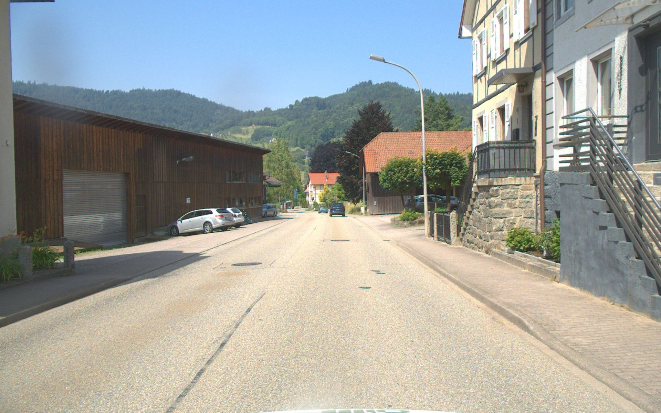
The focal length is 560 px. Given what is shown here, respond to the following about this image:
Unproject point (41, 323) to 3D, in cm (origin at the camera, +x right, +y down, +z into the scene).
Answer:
(-418, 164, 790)

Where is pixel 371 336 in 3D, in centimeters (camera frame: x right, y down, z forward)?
(42, 150, 657)

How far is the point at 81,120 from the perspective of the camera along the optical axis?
2974 cm

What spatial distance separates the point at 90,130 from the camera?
3102cm

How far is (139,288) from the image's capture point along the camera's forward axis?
11.1 meters

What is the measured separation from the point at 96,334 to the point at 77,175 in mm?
26107

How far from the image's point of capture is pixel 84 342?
6.63 metres

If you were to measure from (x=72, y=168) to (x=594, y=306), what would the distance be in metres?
28.1

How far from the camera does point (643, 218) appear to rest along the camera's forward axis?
725 centimetres

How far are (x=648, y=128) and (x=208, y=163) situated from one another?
132 ft

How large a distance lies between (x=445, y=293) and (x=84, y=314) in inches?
234

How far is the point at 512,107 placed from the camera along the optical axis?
54.8 ft

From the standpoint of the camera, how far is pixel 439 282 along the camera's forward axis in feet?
36.8

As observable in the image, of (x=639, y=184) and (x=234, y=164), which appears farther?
(x=234, y=164)

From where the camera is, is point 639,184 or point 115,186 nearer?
point 639,184

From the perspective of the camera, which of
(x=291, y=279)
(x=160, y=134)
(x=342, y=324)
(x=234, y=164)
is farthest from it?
(x=234, y=164)

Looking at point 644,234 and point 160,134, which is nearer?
point 644,234

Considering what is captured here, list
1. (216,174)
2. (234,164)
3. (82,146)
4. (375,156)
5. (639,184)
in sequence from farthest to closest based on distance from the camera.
1. (375,156)
2. (234,164)
3. (216,174)
4. (82,146)
5. (639,184)

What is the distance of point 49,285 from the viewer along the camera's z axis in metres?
11.1

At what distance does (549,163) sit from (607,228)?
6.08 metres

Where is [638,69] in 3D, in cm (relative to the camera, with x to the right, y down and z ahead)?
(529, -223, 972)

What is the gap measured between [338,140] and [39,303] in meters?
68.2

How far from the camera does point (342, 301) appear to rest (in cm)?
884
